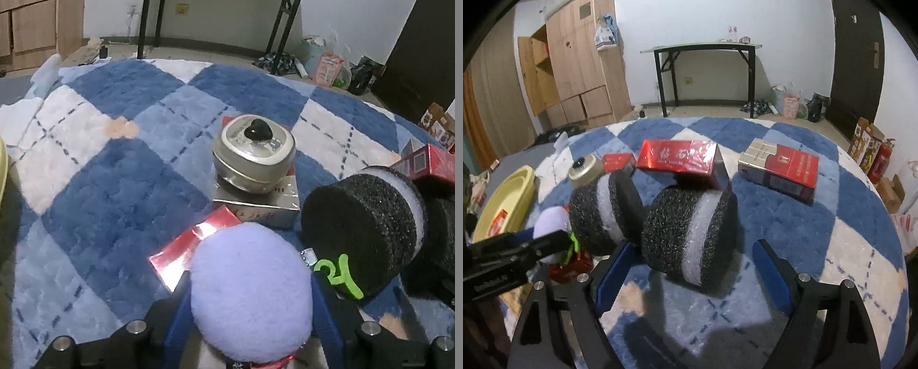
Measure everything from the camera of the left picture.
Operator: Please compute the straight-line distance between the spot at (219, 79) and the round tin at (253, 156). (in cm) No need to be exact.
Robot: 18 centimetres
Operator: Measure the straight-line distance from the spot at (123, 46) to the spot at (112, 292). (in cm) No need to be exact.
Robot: 189 centimetres
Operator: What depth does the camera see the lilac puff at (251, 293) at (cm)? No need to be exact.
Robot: 9 centimetres
